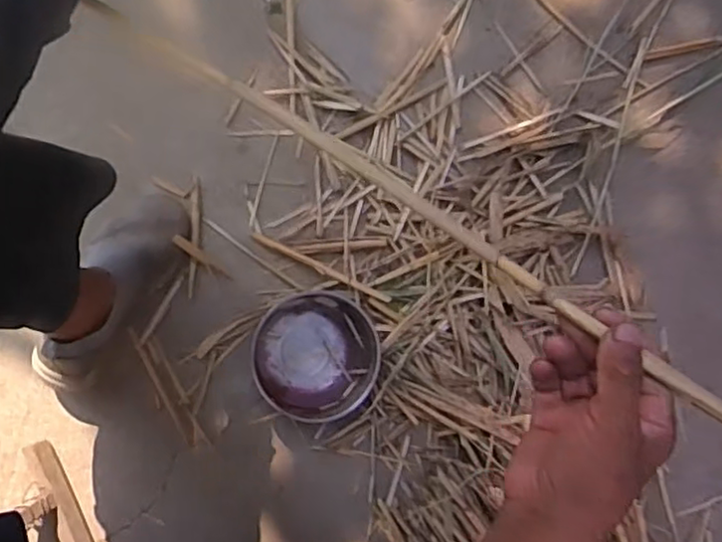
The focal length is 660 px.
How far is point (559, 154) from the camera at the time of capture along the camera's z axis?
37.17 inches

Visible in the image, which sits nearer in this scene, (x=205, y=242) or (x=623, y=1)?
(x=205, y=242)

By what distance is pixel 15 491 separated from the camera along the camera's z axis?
75.7 centimetres

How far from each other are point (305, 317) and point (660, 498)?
53.8cm

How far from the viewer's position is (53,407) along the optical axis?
0.785 m

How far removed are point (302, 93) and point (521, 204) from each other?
1.073 feet

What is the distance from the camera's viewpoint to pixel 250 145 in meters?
0.876

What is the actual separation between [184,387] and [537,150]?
55.9 cm

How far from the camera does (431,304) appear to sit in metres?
0.891

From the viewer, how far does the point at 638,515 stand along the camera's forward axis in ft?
2.483

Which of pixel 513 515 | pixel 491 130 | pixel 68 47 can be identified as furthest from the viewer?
pixel 491 130

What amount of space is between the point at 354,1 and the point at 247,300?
1.371 feet

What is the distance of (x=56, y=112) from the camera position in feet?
2.604

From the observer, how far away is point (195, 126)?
85.6 centimetres

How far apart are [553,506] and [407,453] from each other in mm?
547

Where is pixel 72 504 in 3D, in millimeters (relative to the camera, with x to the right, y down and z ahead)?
(-365, 294, 768)

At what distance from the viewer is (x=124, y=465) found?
0.804 meters

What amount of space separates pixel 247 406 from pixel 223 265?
0.618ft

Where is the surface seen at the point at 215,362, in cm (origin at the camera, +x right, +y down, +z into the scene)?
(-19.2, 12.0, 83.4)

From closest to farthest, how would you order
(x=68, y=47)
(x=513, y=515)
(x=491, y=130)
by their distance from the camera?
1. (x=513, y=515)
2. (x=68, y=47)
3. (x=491, y=130)

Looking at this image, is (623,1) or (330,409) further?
(623,1)

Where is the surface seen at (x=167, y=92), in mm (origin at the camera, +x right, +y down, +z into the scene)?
(-251, -225, 843)

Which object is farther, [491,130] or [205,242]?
[491,130]
